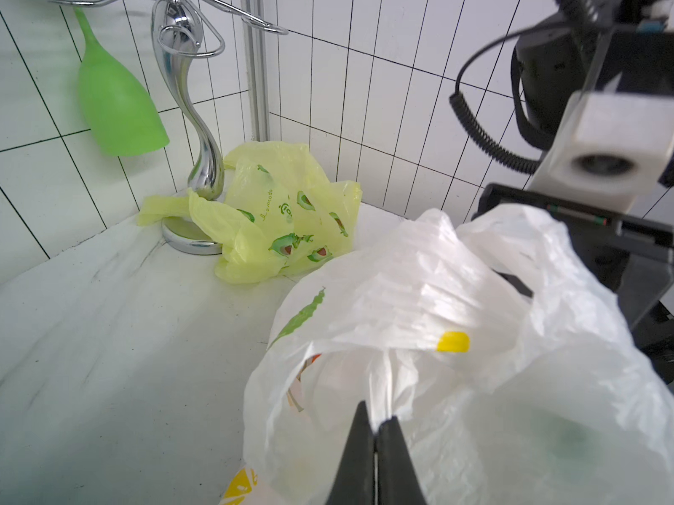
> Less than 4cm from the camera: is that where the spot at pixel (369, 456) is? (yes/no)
No.
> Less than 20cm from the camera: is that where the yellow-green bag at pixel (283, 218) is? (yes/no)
No.
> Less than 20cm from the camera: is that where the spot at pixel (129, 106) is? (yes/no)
No.
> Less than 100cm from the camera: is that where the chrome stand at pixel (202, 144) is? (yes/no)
Yes.
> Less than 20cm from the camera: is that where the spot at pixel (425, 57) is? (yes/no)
No.
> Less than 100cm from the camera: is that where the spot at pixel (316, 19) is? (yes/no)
Yes.
